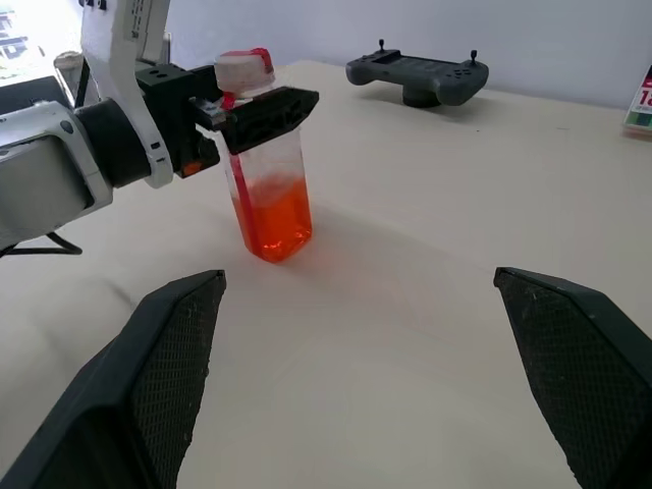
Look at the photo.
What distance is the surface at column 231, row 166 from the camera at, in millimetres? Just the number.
283

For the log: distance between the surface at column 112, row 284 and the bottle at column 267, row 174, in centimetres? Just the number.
16.8

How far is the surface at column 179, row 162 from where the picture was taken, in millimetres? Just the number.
274

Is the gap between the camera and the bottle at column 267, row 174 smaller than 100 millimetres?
nope

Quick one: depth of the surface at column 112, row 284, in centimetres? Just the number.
34.1

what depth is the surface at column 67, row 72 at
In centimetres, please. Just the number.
106.7

